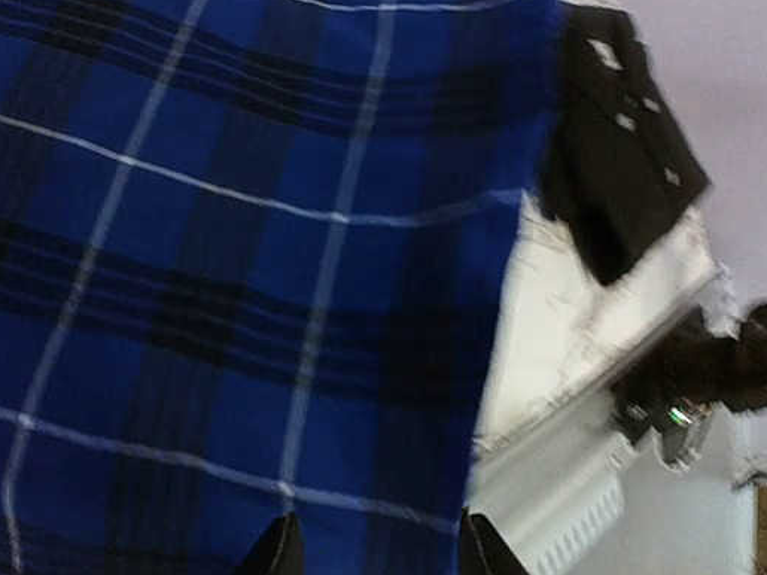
which direction should the robot hand go, and how much, to face the plaid cloth located at (215, 155) straight on
A) left 0.076 m, down 0.047 m
B) right 0.076 m, down 0.047 m
C) left 0.076 m, up 0.047 m
D) right 0.076 m, up 0.047 m
C
Depth estimate for the plaid cloth located at (215, 155), please.
A) 0.468 m
B) 0.988 m
C) 0.105 m
D) 0.222 m
D
